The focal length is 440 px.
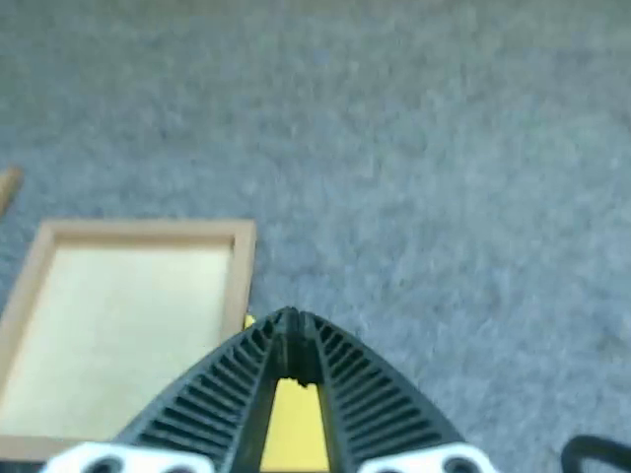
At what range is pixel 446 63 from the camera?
1.011 ft

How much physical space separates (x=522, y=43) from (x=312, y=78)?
0.15m

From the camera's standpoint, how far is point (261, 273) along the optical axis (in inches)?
9.39

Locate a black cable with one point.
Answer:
(596, 454)

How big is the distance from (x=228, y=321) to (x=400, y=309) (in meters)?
0.09

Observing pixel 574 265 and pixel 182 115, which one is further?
pixel 182 115

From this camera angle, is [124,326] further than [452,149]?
No

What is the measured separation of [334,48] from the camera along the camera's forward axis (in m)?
0.32

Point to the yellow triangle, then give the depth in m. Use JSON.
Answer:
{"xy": [294, 434], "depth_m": 0.200}

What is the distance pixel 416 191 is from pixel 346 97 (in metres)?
0.09

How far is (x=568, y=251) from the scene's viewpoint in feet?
0.78

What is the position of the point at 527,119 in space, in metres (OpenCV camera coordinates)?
(0.127, -0.074, 0.282)

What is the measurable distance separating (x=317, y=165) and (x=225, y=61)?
114 mm

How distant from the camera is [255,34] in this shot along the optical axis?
32.8 cm

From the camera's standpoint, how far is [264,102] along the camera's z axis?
0.972ft

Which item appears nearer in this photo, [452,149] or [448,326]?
[448,326]

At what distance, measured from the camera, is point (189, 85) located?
306 millimetres

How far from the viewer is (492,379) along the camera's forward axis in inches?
8.19

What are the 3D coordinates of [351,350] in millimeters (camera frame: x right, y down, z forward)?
(6, 27, 106)
